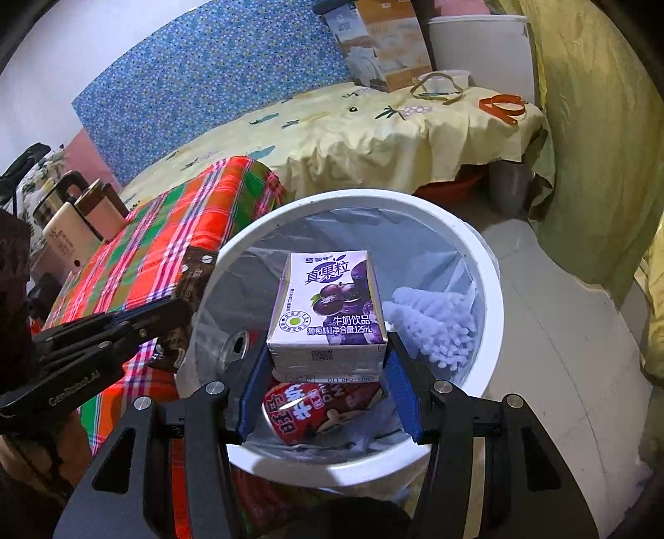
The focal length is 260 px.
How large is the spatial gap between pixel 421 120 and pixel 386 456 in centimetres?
67.6

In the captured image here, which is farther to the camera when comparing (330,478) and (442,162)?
(442,162)

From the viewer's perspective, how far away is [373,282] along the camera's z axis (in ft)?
0.409

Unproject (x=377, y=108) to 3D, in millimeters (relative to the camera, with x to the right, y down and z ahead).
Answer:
(171, -541, 685)

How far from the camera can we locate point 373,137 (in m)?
0.534

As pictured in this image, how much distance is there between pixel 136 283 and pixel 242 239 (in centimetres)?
16.4

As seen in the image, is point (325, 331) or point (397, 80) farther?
point (397, 80)

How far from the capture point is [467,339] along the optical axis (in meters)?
0.131

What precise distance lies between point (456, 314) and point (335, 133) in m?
0.581

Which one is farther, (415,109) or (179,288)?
(415,109)

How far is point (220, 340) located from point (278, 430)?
0.098 metres

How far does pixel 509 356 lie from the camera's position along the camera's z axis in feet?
1.709

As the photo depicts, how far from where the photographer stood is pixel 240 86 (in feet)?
3.523

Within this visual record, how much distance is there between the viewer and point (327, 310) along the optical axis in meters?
0.114

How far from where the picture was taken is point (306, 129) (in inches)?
26.56

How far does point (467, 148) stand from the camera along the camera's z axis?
21.10 inches

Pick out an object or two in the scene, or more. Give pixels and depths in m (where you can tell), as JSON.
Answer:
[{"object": "bin", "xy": [490, 274], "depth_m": 0.134}, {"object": "red drink can", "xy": [307, 411], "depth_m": 0.154}, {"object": "kettle", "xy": [71, 224]}, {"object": "purple grape milk carton", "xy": [328, 307], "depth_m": 0.115}]

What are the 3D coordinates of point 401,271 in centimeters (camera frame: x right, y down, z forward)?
(7.3, -0.4, 23.6)
